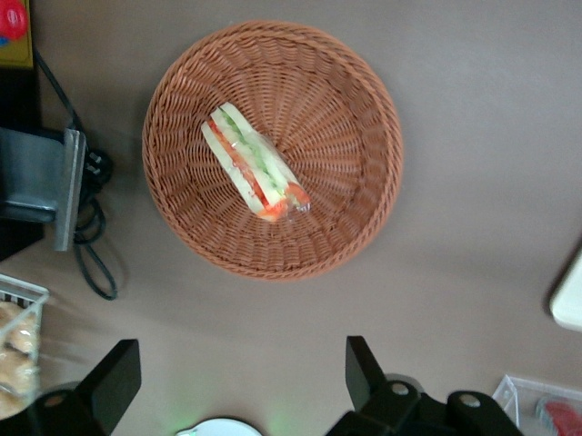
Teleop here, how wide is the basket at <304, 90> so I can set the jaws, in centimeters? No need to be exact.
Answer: Looks like 29 centimeters.
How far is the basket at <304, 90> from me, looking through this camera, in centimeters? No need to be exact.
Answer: Maybe 40 centimeters.
